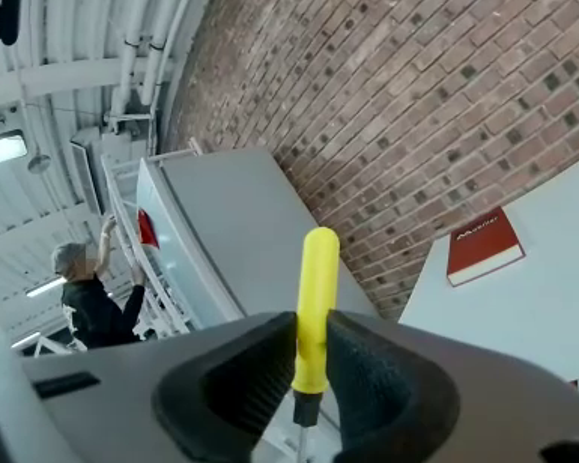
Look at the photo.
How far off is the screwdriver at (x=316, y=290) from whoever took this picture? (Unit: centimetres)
roughly 11.5 centimetres
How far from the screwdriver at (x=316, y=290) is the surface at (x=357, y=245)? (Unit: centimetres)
roughly 92.3 centimetres
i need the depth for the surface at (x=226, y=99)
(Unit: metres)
roughly 1.209 metres
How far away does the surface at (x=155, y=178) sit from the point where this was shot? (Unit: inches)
roughly 26.5 inches
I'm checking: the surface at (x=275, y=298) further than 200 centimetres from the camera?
no
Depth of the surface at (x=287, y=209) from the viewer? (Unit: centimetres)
roughly 94.7 centimetres
